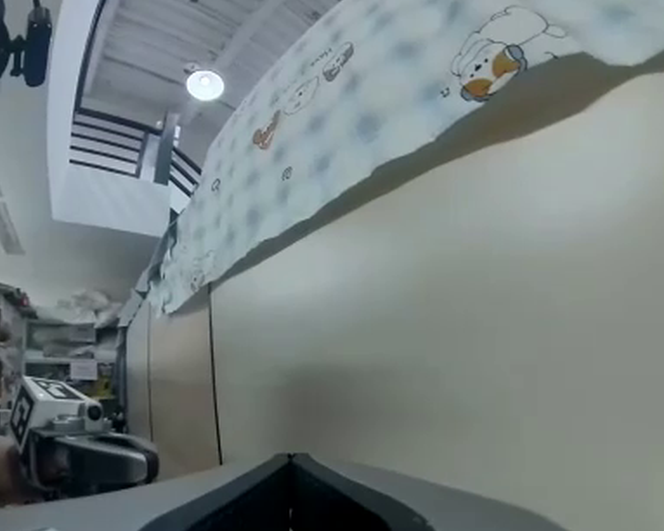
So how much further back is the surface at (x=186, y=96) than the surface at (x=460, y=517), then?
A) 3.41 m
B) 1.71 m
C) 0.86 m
A
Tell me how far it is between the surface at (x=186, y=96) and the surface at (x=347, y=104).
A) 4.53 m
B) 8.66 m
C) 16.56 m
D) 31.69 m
A
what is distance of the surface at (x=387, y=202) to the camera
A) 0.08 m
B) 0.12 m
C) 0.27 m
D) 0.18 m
C
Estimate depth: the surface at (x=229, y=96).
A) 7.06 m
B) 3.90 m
B
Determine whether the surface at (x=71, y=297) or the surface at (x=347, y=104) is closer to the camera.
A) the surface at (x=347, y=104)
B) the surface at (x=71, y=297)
A
